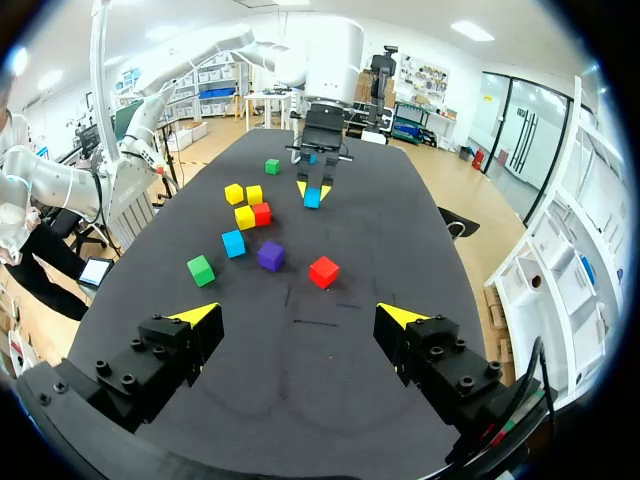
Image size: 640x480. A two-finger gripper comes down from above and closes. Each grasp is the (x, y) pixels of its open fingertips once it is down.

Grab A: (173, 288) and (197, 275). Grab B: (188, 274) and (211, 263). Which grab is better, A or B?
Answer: B

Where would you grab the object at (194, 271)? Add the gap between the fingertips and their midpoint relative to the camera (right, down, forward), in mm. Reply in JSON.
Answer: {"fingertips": [[189, 282], [217, 267]], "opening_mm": 52, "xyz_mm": [-157, 64, 290]}

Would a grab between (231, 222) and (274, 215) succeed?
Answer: Yes

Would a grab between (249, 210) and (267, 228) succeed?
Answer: Yes

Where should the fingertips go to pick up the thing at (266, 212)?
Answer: [[232, 221], [274, 218]]

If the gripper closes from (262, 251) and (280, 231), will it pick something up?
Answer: No

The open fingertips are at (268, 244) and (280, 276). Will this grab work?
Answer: Yes

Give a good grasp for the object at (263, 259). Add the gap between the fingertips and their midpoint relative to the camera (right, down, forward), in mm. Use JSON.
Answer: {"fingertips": [[260, 277], [292, 250]], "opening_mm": 72, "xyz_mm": [-45, 46, 318]}

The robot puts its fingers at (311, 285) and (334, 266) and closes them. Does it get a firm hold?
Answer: Yes

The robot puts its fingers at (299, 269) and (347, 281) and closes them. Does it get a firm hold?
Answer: Yes

